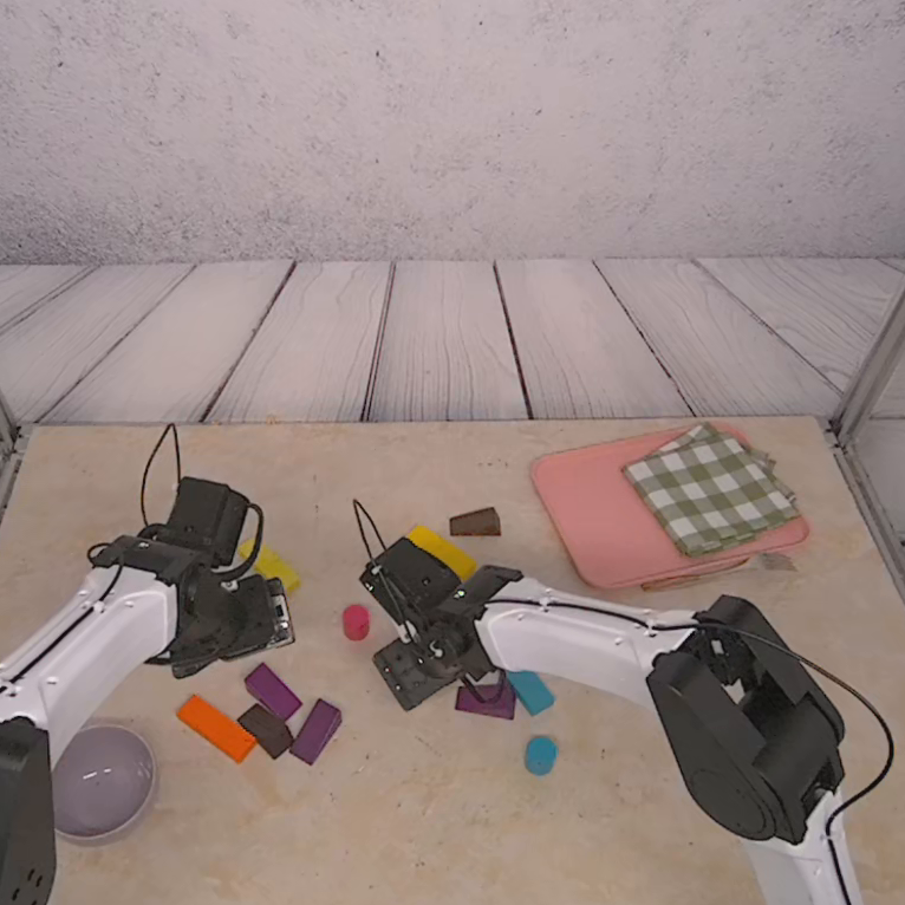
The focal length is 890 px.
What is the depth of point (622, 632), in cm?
60.7
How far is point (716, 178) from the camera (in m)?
1.00
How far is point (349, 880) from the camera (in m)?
0.85
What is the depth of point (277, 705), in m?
0.96
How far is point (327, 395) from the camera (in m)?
1.24
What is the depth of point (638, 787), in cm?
90.5
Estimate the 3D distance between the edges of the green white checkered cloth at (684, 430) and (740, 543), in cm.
17.7
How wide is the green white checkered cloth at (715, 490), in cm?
18.1
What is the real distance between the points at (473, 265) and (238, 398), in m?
0.38
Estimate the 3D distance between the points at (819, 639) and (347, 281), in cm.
70.0
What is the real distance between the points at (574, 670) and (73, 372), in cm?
83.8
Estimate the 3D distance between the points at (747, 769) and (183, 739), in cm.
59.5
